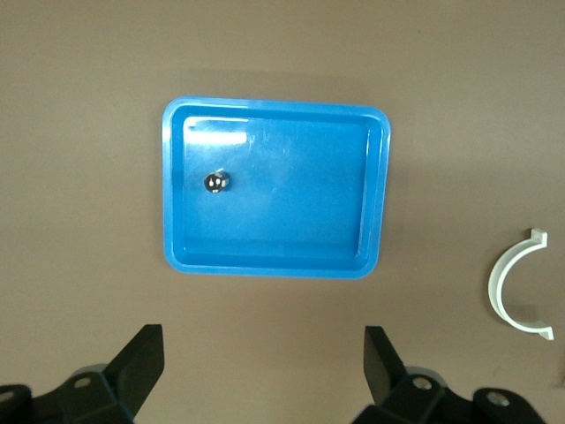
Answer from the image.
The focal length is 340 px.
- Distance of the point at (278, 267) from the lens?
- 54.3 centimeters
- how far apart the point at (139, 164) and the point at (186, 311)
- 25.0 centimeters
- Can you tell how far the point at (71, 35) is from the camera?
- 48.8 centimeters
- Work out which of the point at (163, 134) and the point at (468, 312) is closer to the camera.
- the point at (163, 134)
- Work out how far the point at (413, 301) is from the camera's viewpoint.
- 58.7 centimeters
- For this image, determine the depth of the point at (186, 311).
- 57.1 centimeters
